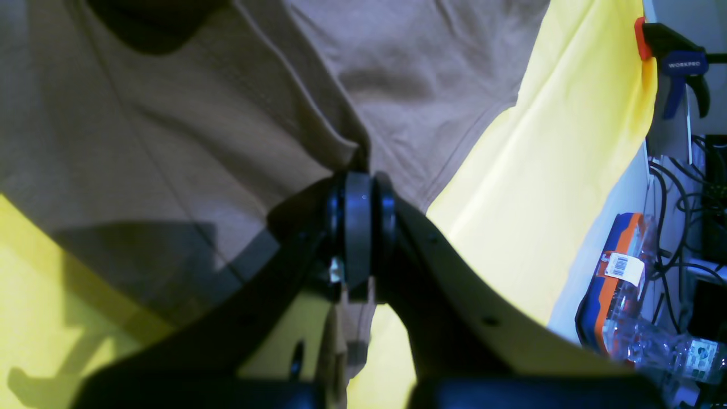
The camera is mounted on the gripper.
3D dist the point at (x=603, y=222) to the clamp @ (x=676, y=62) (millimetres):
246
the point at (x=52, y=263) or the clamp @ (x=676, y=62) farther away:
clamp @ (x=676, y=62)
the point at (x=234, y=264) camera range (millimetres):
129
range to the point at (x=95, y=308) (millimetres):
120
nearer the camera, the point at (x=603, y=222) or the point at (x=12, y=355):
point at (x=12, y=355)
